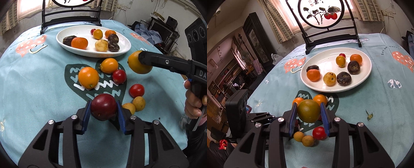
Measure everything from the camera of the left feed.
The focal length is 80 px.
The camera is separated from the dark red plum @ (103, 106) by 9.9 cm.
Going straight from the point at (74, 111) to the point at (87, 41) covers 17.0 cm.
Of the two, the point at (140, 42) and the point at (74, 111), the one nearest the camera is the point at (74, 111).
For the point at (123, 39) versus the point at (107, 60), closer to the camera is the point at (107, 60).
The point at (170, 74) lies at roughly 24.9 cm from the camera.
